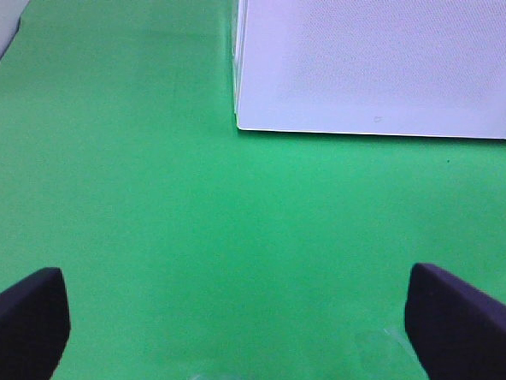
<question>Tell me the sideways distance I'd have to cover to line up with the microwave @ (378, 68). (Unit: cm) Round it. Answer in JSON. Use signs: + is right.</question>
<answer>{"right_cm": 16}</answer>
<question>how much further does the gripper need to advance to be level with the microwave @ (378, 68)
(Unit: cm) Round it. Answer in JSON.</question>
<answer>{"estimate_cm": 38}</answer>
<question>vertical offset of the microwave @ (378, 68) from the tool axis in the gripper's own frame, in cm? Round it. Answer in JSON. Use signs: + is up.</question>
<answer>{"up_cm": 3}</answer>
